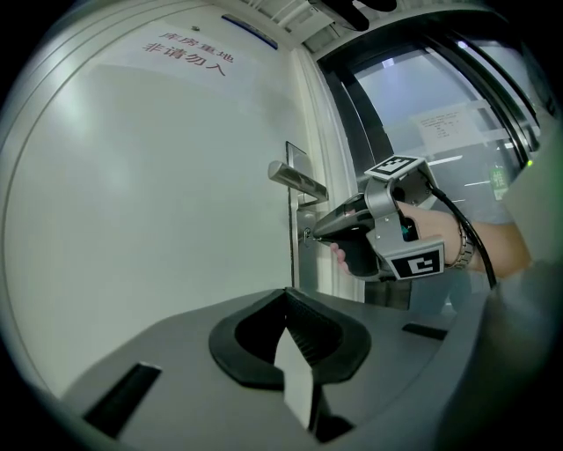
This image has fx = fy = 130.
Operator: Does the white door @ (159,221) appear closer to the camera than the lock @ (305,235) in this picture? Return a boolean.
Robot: true
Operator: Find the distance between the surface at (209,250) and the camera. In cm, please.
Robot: The surface at (209,250) sits about 14.2 cm away.
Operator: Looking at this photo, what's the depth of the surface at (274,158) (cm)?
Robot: Roughly 22.8 cm.
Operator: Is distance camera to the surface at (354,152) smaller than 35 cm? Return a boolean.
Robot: false
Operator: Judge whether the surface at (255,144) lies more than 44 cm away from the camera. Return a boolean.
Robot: false
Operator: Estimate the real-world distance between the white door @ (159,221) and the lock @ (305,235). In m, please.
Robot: I'd say 0.223 m.
